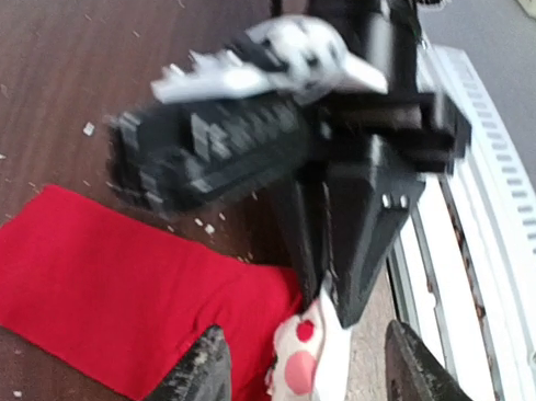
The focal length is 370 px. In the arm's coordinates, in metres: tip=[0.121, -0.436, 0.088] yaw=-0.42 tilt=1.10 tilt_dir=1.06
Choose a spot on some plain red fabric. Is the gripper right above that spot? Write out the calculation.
Plain red fabric: pixel (112, 294)
Going straight down, the gripper lands at: (288, 356)
Gap right in the image ≈ -0.086 m
Gap up in the image ≈ 0.023 m
Image right, in the arm's axes = (cos(yaw), sin(yaw)) = (cos(-0.42), sin(-0.42)) = (0.913, -0.408)
Image up, in the arm's axes = (-sin(yaw), cos(yaw)) = (0.408, 0.913)
Move = gap right × image right + gap up × image up = -0.086 × (0.913, -0.408) + 0.023 × (0.408, 0.913) = (-0.069, 0.056) m
New position = tip + move = (0.121, -0.436) + (-0.069, 0.056) = (0.052, -0.380) m
Distance to move = √((-0.069)² + 0.056²) = 0.089 m
Lined up (within 0.02 m)? 0.089 ≥ 0.02, so no
